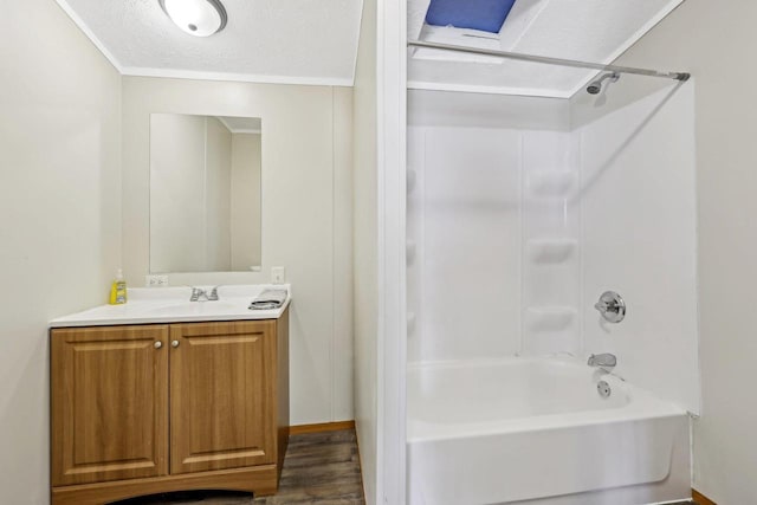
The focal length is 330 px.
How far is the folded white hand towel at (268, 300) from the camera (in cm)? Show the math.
Opposite edges: (251, 302), (286, 300)
Actual size ≈ 19.1 cm
Size in the image = √((286 − 251)² + (302 − 300)²) = 35 px
Distance = focal length × actual size / size in the image = 330 × 19.1 / 35 = 180.1 cm
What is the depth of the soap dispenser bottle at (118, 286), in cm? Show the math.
Opposite edges: (120, 269), (116, 304)
Actual size ≈ 20.9 cm
Size in the image = √((120 − 116)² + (304 − 269)²) = 35 px
Distance = focal length × actual size / size in the image = 330 × 20.9 / 35 = 197.1 cm
